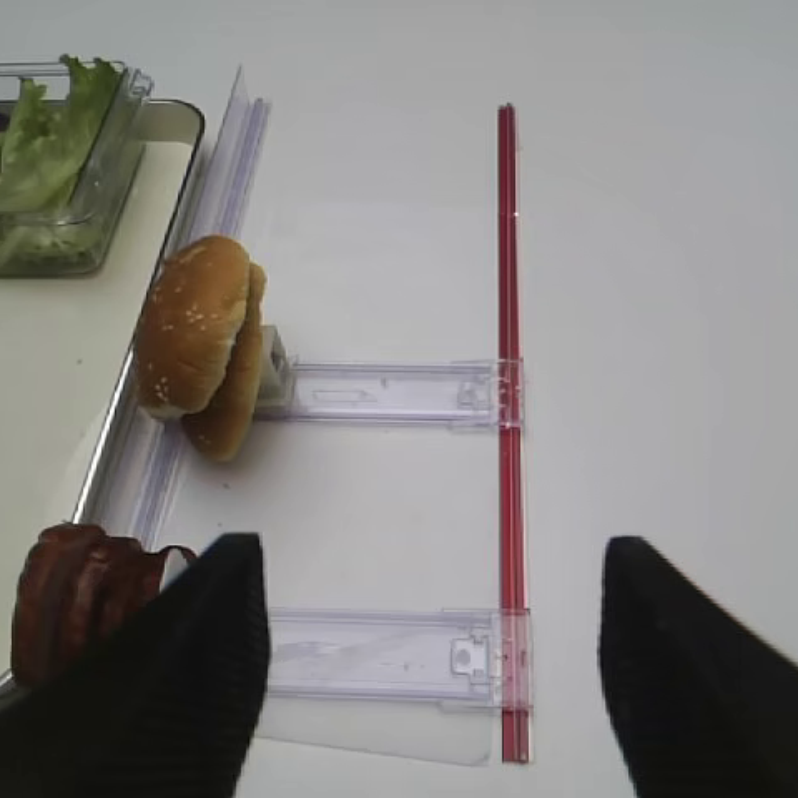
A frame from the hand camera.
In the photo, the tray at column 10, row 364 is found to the left of the gripper.
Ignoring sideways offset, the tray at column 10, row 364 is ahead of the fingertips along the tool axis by 0.275 meters.
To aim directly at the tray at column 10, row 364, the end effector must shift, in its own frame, down.
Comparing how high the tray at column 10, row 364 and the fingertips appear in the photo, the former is higher.
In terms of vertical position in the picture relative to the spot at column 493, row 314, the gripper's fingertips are further down.
